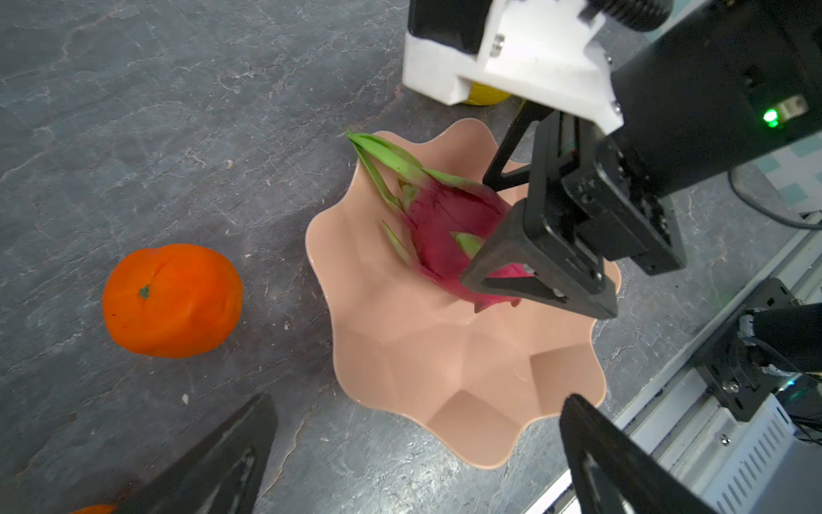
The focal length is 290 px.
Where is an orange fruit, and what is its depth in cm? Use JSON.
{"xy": [172, 293], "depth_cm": 17.3}
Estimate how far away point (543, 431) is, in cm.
25.6
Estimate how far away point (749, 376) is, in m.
0.31
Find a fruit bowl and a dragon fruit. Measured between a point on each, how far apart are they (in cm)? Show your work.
Fruit bowl: pixel (480, 373), depth ~ 23.7 cm
Dragon fruit: pixel (452, 211), depth ~ 21.7 cm
Difference in the image plane ~ 12.5 cm
Depth difference = 23.7 - 21.7 = 2.0 cm
Distance = sqrt(difference in the image plane**2 + depth difference**2) = sqrt(12.5**2 + 2.0**2) = 12.7 cm
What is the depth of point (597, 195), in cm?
10.7
